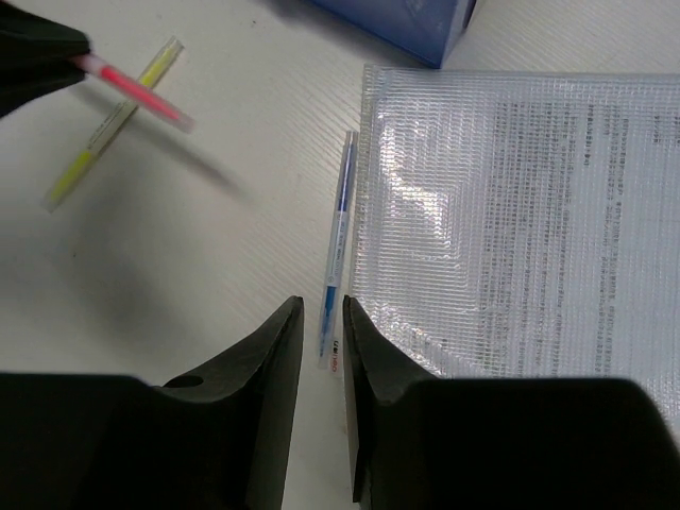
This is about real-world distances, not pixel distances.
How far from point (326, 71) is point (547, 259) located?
18.7 centimetres

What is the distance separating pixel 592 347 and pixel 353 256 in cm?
15.6

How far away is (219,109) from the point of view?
0.286m

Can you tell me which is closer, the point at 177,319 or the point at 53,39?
the point at 53,39

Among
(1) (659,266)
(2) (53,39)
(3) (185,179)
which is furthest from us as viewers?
(3) (185,179)

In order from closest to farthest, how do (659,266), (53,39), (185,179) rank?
(53,39), (659,266), (185,179)

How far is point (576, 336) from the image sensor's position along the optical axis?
0.826ft

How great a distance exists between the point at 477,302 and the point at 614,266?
84 millimetres

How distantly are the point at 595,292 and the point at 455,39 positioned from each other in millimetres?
178

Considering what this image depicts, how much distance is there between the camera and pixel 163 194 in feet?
0.952

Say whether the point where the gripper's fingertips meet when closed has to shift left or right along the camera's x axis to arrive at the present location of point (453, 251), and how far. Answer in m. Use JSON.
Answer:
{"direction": "right", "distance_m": 0.077}

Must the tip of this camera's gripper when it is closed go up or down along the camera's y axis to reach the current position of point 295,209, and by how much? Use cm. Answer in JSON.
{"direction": "up", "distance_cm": 5.1}

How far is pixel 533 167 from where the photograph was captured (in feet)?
0.843

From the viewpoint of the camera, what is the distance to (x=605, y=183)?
251 millimetres

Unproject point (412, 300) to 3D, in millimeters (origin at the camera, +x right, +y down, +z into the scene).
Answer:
(46, 25, 265)

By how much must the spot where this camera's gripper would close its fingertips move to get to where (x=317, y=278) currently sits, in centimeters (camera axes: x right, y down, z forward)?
(-0.9, -0.5, 12.6)

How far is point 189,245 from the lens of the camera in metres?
0.287

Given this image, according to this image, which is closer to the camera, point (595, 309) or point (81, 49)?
point (81, 49)

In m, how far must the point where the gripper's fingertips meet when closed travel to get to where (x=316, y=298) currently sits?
0.126

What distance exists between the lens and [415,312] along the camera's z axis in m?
0.264

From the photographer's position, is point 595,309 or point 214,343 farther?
point 214,343

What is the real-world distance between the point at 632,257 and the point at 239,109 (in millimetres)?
268

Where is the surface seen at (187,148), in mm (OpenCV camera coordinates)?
(-106, -79, 288)

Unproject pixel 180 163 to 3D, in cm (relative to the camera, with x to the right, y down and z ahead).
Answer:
(-11.2, -6.8, 28.9)

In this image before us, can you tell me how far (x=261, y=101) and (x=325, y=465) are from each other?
0.248m

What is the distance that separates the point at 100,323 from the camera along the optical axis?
0.295 meters

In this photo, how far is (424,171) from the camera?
0.265 metres
